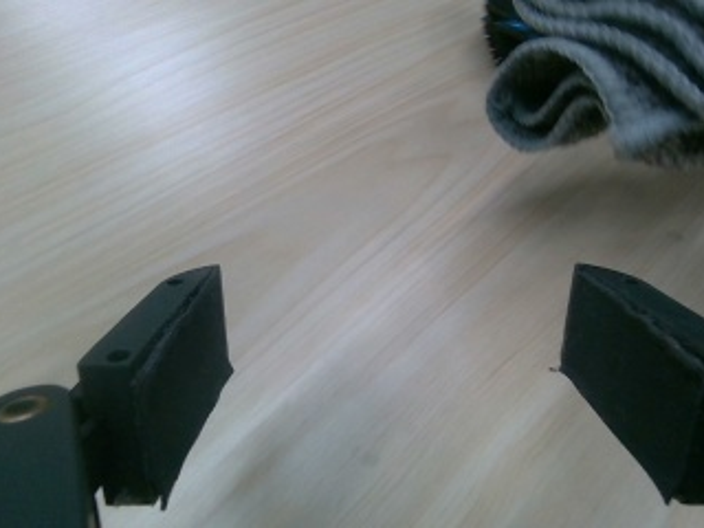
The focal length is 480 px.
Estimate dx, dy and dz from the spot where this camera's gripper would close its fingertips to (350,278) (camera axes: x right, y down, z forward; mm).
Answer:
(-9, -3, 53)

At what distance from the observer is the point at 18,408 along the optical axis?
66 millimetres

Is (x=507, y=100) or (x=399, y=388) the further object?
(x=507, y=100)

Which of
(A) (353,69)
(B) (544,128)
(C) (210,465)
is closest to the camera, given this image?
(C) (210,465)

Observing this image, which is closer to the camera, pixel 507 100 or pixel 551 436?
pixel 551 436

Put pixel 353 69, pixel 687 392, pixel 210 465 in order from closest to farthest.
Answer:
pixel 687 392 → pixel 210 465 → pixel 353 69

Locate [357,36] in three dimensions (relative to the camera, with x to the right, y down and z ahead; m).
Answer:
(0.003, -0.120, 0.250)

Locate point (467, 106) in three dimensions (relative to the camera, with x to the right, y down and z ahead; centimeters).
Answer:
(5.4, -7.4, 22.4)

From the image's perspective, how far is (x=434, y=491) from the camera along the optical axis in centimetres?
12.9

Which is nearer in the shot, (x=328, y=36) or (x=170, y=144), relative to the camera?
(x=170, y=144)

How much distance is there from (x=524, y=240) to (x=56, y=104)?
20.5 cm

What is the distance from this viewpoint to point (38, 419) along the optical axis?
6.3 centimetres

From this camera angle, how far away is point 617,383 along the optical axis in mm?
74

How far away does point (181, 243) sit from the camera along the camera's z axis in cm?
17.0

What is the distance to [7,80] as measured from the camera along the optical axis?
212 millimetres

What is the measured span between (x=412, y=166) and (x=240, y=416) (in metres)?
0.12

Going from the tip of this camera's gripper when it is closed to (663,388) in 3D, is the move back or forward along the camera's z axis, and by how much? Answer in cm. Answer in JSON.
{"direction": "back", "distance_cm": 4.9}

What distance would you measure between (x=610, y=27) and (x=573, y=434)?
0.12m

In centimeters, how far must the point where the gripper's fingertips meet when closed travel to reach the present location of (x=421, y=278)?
5.7

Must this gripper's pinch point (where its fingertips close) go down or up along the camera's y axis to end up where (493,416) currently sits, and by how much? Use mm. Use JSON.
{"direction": "down", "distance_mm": 38}

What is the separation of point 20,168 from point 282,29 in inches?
5.58

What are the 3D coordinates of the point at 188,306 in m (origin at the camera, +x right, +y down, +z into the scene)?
(-0.029, 0.008, 0.084)

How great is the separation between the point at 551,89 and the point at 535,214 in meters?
0.05

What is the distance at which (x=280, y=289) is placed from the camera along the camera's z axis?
0.16 meters

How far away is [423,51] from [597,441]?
0.647ft

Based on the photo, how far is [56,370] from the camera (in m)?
0.14

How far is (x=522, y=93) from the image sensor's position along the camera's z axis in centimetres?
17.1
